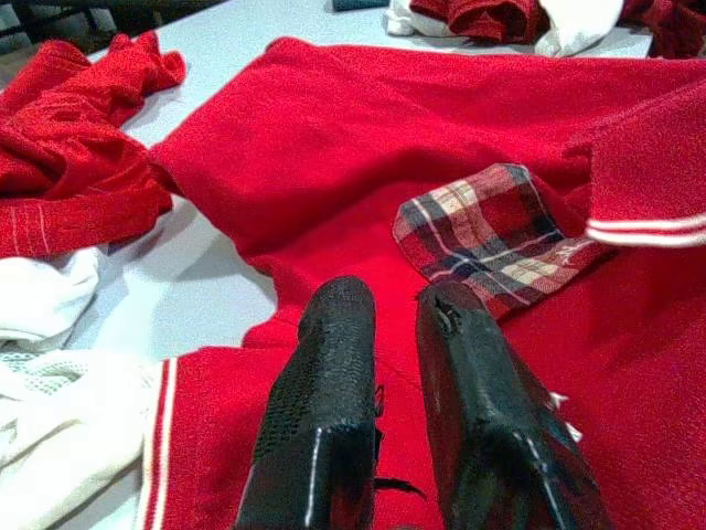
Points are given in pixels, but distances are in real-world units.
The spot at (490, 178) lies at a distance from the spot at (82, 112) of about 339 mm.
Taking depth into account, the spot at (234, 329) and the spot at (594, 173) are 166 mm apart.
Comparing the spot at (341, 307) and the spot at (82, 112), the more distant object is the spot at (82, 112).
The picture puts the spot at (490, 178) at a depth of 228 mm.
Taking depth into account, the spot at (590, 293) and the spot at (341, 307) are 150 mm apart.
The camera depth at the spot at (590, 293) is 188 mm.
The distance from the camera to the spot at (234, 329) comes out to 217 mm.
